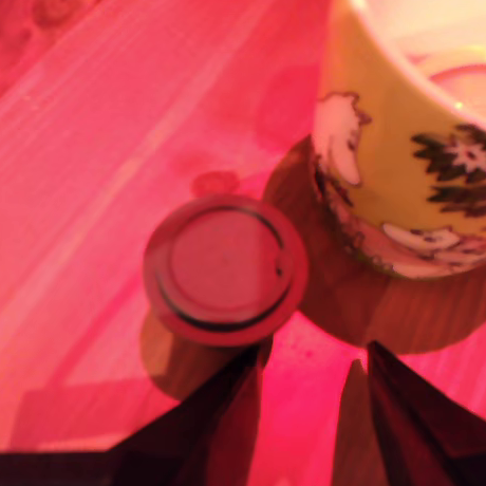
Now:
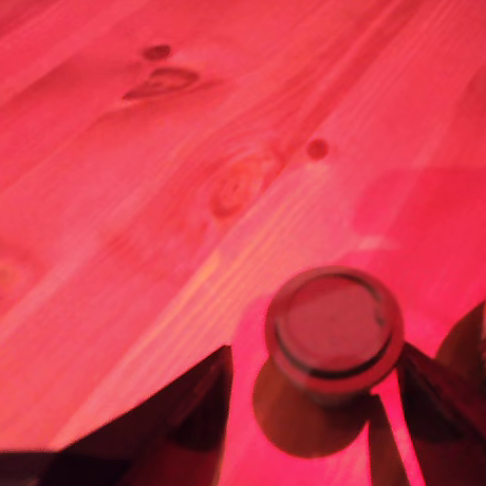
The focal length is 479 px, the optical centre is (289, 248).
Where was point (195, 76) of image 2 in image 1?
out of view
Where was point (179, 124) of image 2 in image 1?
out of view
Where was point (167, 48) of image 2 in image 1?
out of view
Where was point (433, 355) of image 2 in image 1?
[269, 173]
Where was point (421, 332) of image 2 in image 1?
[259, 151]
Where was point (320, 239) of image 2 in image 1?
[162, 56]
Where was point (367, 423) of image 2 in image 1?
moved
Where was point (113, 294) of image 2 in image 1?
out of view
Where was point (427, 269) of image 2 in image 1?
[272, 92]
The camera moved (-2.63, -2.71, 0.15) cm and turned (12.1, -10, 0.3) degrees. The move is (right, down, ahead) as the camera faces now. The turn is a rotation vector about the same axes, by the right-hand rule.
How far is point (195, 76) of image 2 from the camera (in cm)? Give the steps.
Same point in image 1: out of view, so can't triangulate
Estimated depth ≈ 24.5 cm
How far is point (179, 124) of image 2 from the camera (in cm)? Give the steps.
Same point in image 1: out of view, so can't triangulate
Estimated depth ≈ 22.6 cm
